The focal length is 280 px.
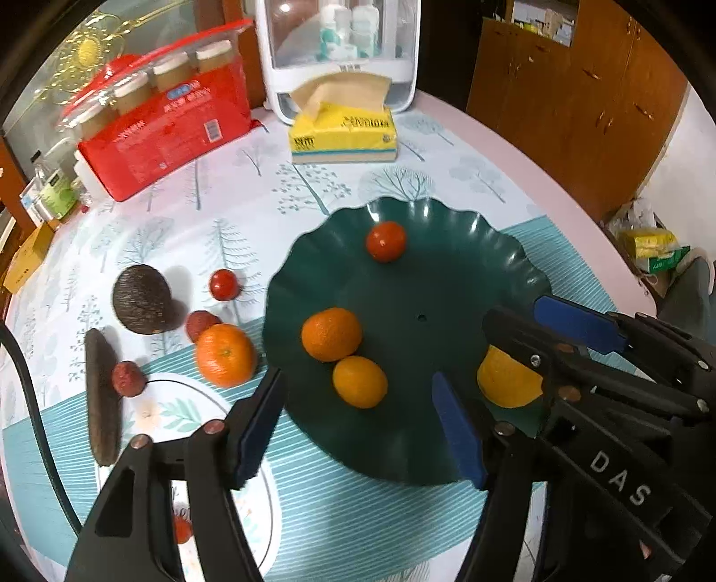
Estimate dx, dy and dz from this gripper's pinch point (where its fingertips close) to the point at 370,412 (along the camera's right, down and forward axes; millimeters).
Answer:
(9, 38, 43)

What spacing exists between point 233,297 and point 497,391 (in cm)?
21.8

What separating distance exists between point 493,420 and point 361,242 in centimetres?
18.9

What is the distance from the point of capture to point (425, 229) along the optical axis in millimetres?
248

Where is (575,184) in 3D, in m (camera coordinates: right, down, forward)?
(1.293, -0.701, 1.126)

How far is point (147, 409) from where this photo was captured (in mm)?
174

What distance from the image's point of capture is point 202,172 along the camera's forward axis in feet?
1.094

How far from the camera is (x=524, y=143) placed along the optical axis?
131.3cm

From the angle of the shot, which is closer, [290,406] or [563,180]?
[290,406]

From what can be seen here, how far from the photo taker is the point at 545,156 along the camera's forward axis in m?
1.222

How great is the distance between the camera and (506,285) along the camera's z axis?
22.0 centimetres

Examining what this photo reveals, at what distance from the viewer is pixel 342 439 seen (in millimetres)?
155

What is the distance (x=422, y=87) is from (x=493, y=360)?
314.0 cm

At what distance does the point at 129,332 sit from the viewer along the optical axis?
20.9cm

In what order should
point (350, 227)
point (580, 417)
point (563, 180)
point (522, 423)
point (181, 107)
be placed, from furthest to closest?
point (563, 180), point (181, 107), point (350, 227), point (522, 423), point (580, 417)

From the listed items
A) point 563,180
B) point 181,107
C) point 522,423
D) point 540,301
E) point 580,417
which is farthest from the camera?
point 563,180

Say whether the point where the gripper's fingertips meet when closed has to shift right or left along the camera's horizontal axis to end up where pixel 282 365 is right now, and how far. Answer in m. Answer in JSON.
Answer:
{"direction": "left", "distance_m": 0.049}

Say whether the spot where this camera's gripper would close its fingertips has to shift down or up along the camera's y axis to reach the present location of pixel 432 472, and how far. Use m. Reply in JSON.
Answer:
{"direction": "down", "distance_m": 0.068}

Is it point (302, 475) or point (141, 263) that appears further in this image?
point (141, 263)

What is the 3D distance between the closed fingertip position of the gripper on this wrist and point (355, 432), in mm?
56

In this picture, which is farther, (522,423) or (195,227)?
(195,227)

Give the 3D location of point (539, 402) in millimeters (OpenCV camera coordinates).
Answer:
(133, 72, 159)

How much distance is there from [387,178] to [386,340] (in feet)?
0.678

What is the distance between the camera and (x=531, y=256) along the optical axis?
9.90 inches

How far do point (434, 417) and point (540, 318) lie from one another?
9.6 cm

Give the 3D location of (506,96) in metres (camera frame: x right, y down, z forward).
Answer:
(0.986, -1.358, 1.223)

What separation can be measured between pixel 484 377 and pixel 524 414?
0.048 metres
